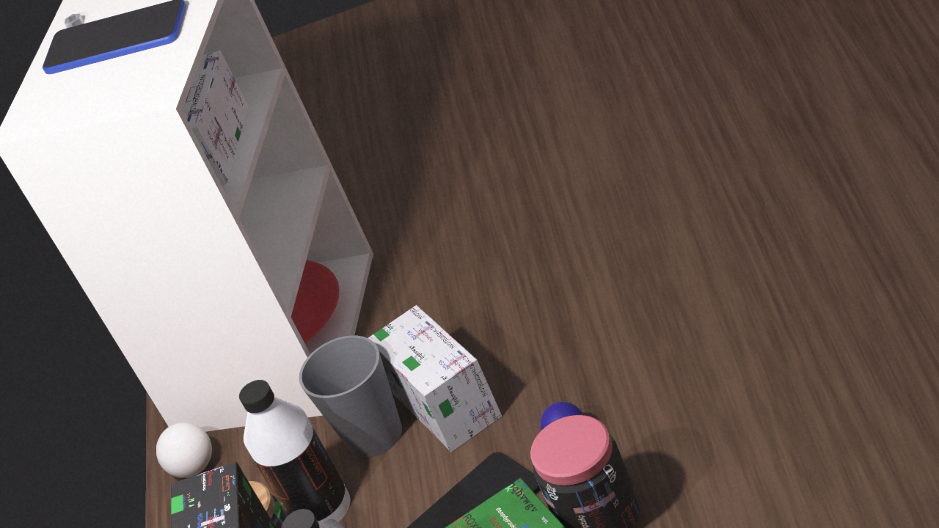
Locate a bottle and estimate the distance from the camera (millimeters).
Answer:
(291,455), 1665 millimeters

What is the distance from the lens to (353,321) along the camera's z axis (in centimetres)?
193.6

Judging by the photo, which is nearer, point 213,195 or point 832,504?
point 832,504

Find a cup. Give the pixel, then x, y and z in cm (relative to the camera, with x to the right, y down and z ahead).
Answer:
(359, 406), at (-10.6, 13.8, 172.8)

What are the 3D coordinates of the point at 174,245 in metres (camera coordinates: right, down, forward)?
(-0.282, -0.018, 1.711)

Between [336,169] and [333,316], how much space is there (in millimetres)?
281

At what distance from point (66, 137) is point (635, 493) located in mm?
610

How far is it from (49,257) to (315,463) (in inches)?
77.15

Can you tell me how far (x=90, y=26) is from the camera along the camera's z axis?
1746 mm

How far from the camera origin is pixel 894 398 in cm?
162.6

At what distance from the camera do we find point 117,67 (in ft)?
5.533

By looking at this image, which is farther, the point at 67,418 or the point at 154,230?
the point at 67,418

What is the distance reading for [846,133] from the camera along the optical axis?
1.922 metres

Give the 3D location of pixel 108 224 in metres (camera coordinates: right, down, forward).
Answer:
(-0.343, -0.038, 1.702)

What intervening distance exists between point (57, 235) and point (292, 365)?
0.876ft

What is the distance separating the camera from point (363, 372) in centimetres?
179.3

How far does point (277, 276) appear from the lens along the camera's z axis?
1.815m

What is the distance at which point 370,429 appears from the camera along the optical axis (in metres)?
1.754

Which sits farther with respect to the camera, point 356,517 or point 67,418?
point 67,418
